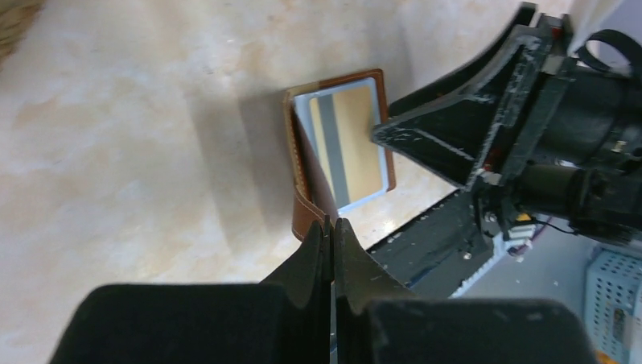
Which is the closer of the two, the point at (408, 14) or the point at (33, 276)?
the point at (33, 276)
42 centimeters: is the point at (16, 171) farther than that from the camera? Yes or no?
no
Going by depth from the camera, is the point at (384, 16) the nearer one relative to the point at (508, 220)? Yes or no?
yes
